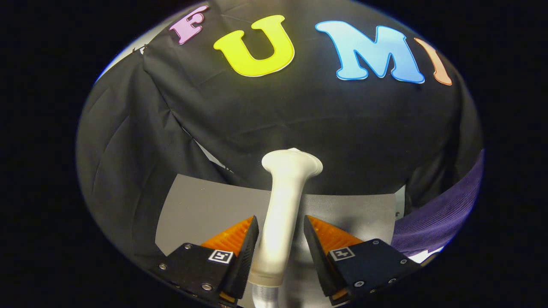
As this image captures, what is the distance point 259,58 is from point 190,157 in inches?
27.43

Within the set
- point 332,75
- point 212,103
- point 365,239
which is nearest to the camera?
point 365,239

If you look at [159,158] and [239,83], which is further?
[159,158]

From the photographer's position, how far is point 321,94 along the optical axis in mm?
434

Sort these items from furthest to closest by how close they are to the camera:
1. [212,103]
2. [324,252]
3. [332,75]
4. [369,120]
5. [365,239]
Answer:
[212,103], [369,120], [332,75], [365,239], [324,252]

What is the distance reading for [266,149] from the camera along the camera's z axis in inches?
26.33

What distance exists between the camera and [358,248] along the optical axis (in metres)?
0.059

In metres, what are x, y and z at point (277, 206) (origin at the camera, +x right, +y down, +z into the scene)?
(0.000, 0.061, 0.149)

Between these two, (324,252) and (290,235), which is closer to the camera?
(324,252)

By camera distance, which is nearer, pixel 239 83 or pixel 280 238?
pixel 280 238

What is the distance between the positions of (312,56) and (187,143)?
2.620 feet

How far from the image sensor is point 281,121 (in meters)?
0.558

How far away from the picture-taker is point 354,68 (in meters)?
0.306

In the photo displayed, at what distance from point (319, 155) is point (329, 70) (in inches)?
15.84

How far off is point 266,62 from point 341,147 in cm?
47.8

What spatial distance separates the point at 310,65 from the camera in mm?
359

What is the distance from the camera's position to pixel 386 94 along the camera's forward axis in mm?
316

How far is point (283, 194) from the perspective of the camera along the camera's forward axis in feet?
0.519

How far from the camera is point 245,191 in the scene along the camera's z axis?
0.793ft

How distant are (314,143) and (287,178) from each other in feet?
1.438

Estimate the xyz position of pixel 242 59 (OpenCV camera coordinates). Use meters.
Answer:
(-0.130, -0.423, 0.373)

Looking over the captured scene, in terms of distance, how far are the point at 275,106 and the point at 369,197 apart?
493mm

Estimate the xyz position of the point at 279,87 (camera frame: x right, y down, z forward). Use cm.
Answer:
(0.7, -30.5, 45.8)
